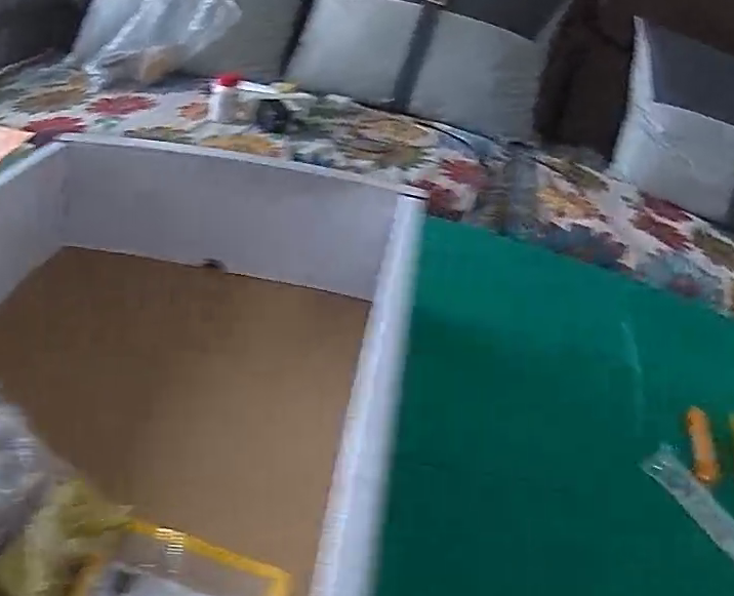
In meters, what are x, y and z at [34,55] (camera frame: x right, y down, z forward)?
(-0.919, -0.723, 1.499)

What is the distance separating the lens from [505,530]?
13.78 inches

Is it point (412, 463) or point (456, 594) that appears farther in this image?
point (412, 463)

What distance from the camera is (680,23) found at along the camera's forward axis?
1301mm

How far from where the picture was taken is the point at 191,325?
1.530 feet

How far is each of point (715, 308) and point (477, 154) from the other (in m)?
0.54

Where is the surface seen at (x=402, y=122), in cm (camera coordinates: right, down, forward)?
(6.6, -37.2, 129.5)

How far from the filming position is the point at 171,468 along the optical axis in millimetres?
348

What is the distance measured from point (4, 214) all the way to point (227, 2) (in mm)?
1055

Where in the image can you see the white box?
(364, 467)

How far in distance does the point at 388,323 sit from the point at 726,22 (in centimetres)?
145.8

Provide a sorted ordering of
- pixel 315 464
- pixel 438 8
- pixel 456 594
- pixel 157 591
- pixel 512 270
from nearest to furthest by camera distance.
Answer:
1. pixel 157 591
2. pixel 456 594
3. pixel 315 464
4. pixel 512 270
5. pixel 438 8

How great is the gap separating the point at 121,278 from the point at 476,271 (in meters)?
0.34

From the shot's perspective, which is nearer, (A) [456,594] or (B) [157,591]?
(B) [157,591]

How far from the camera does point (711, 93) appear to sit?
4.080 ft

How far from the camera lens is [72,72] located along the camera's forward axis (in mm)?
1362

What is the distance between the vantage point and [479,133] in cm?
133.2

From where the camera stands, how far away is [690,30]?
1299 mm
